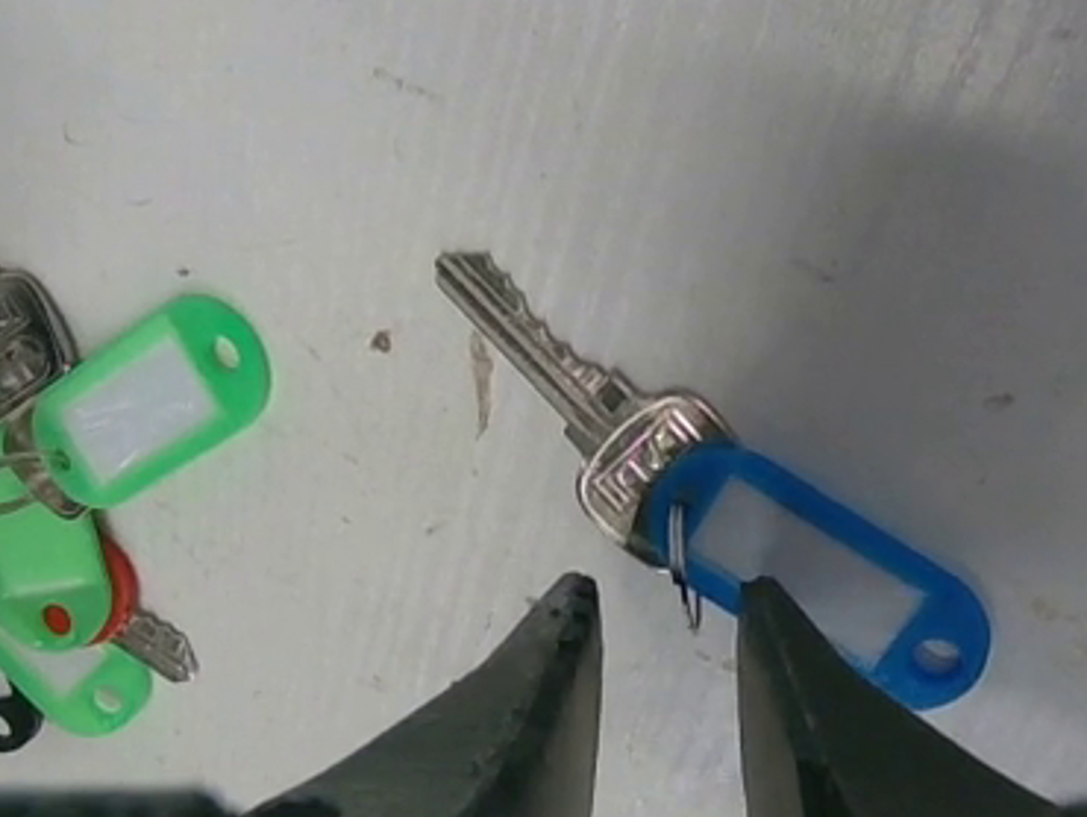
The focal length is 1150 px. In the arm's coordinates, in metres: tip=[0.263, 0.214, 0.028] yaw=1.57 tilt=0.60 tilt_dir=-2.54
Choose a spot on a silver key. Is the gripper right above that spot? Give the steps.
Silver key: at (627, 433)
Where the gripper would land: (691, 571)
Offset right in the image ~ -0.010 m
Offset up in the image ~ 0.018 m
Image right, in the arm's axes = (cos(yaw), sin(yaw)) = (cos(1.57), sin(1.57)) = (0.001, 1.000)
Image up, in the arm's axes = (-sin(yaw), cos(yaw)) = (-1.000, 0.001)
Move = offset right * image right + offset up * image up = -0.010 * (0.001, 1.000) + 0.018 * (-1.000, 0.001) = (-0.018, -0.010) m
Goal = tip + move = (0.263, 0.214) + (-0.018, -0.010) = (0.245, 0.204) m
Distance to move = sqrt((-0.018)**2 + (-0.010)**2) = 0.021 m
Lined up (within 0.02 m)? 0.021 >= 0.02, so no
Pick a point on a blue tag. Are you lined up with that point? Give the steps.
Blue tag: at (888, 603)
Where the gripper would land: (691, 571)
Offset right in the image ~ 0.027 m
Offset up in the image ~ -0.001 m
Image right, in the arm's axes = (cos(yaw), sin(yaw)) = (cos(1.57), sin(1.57)) = (0.001, 1.000)
Image up, in the arm's axes = (-sin(yaw), cos(yaw)) = (-1.000, 0.001)
Move = offset right * image right + offset up * image up = 0.027 * (0.001, 1.000) + (-0.001) * (-1.000, 0.001) = (0.001, 0.027) m
Goal = tip + move = (0.263, 0.214) + (0.001, 0.027) = (0.264, 0.241) m
Distance to move = sqrt(0.001**2 + 0.027**2) = 0.027 m
Lined up (within 0.02 m)? 0.027 >= 0.02, so no
